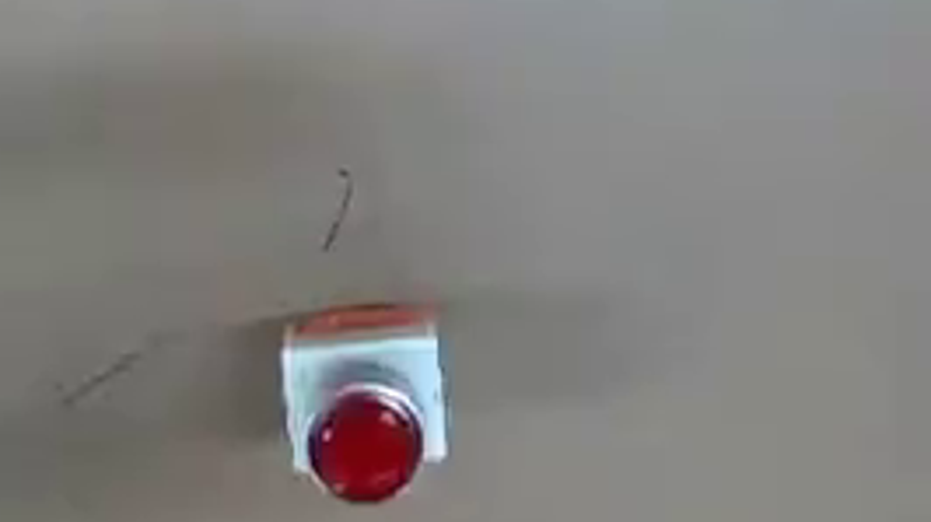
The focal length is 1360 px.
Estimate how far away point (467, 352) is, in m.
0.362
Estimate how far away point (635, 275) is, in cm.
35.8
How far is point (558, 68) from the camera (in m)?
0.348
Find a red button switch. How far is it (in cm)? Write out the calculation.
Location: (362, 443)
Endpoints: (309, 444), (421, 444)
Span in the image = 421 − 309 = 112 px
Real span ≈ 2.4 cm
Depth = focal length × real span / span in the image = 1360 × 2.4 / 112 = 29.1 cm
